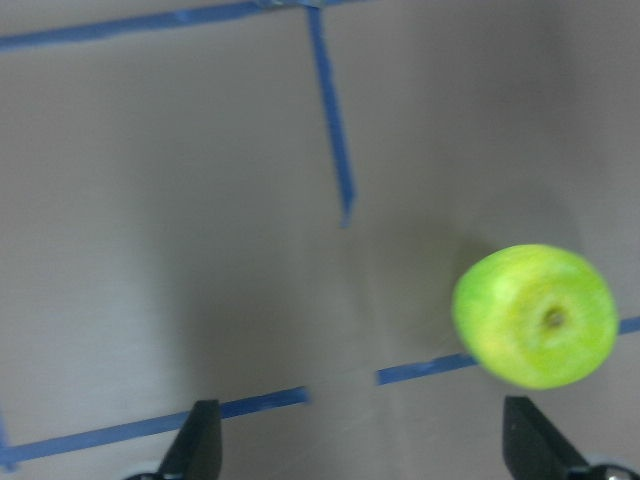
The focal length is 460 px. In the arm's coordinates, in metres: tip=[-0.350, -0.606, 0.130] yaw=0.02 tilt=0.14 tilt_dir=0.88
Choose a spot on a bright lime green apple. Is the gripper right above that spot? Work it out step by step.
Bright lime green apple: at (536, 317)
Spot straight below the gripper: (324, 331)
Error right in the image: about 0.107 m
Error up in the image: about 0.015 m
Image right, in the arm's axes = (cos(yaw), sin(yaw)) = (cos(0.02), sin(0.02)) = (1.000, 0.020)
Image up, in the arm's axes = (-sin(yaw), cos(yaw)) = (-0.020, 1.000)
Move = error right * image right + error up * image up = 0.107 * (1.000, 0.020) + 0.015 * (-0.020, 1.000) = (0.107, 0.017) m
Target = tip + move = (-0.350, -0.606) + (0.107, 0.017) = (-0.243, -0.589) m
Distance to move = sqrt(0.107^2 + 0.017^2) = 0.108 m
Lined up (within 0.02 m)? 0.108 >= 0.02, so no
